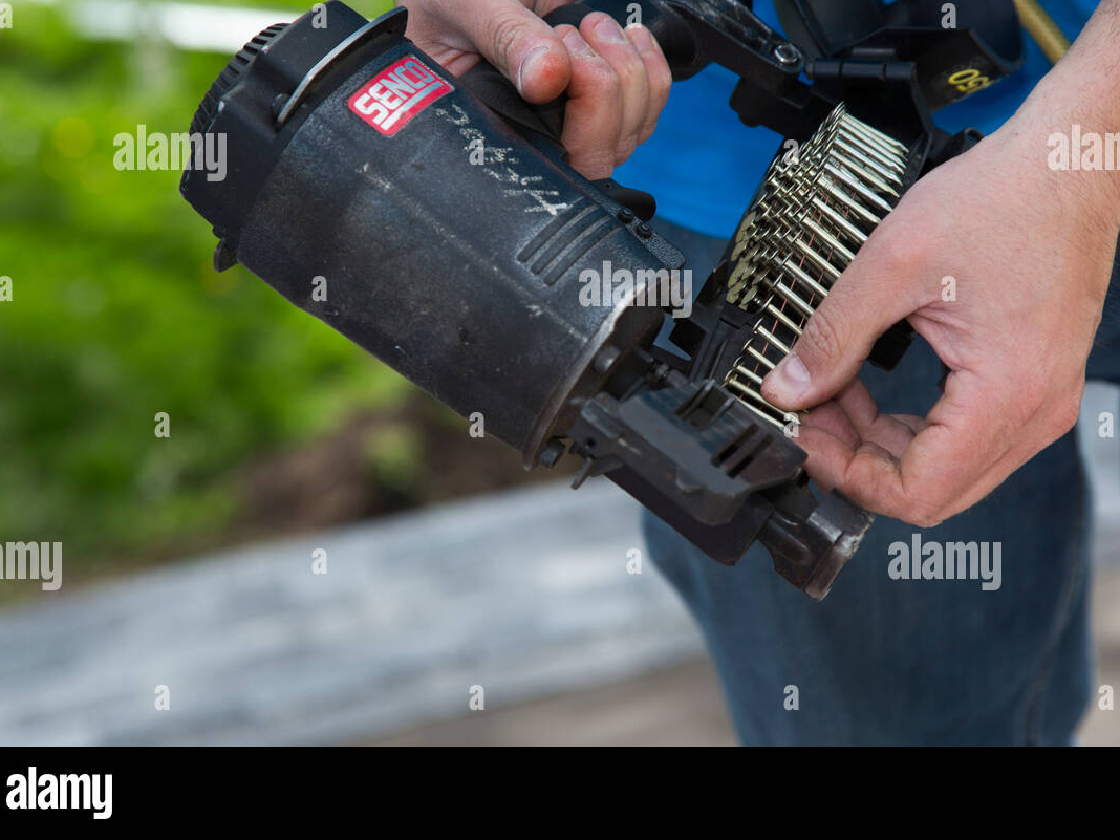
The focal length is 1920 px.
> Checking: how far is point (815, 428) from the pneumatic nail gun at pixel (536, 231)? Answer in cm.
14.1 cm
> Point (942, 587) farther than point (423, 100) by? Answer in cm.
22.9 cm
> What's the camera depth reading for the pneumatic nail gun? Answer in cm.
71.5 cm
> i need the depth for point (973, 327)
Answer in cm.
70.6 cm
